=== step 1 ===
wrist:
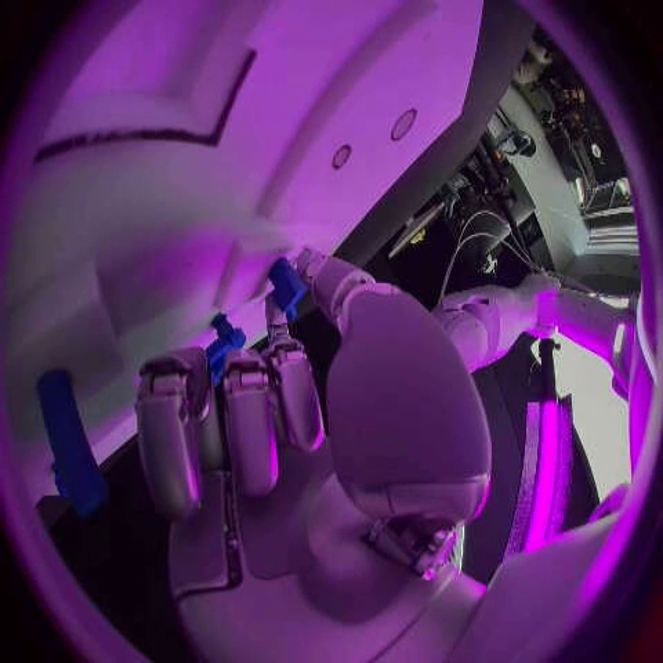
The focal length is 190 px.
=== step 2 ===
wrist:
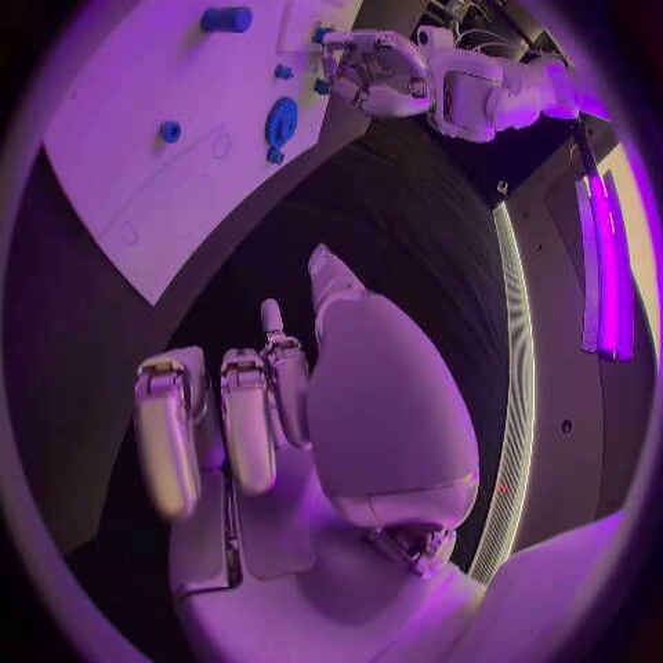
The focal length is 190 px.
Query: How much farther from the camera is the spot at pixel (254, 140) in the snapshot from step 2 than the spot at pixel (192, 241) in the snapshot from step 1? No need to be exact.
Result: 5 inches
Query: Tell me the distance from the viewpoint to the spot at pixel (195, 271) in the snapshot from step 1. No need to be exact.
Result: 3 inches
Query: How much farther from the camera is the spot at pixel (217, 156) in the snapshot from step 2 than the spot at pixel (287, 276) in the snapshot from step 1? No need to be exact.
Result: 1 inch
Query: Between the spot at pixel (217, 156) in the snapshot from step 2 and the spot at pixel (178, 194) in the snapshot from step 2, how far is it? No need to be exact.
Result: 2 inches
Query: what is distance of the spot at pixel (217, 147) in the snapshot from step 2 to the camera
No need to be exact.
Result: 5 inches
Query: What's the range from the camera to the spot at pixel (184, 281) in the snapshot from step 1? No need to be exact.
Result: 3 inches
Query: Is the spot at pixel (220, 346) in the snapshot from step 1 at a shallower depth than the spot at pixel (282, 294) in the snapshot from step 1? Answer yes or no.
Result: no
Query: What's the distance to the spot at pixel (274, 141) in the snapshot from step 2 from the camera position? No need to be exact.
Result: 8 inches
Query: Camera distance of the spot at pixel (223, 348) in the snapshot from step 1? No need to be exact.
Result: 6 inches
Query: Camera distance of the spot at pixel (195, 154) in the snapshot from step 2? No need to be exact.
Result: 5 inches
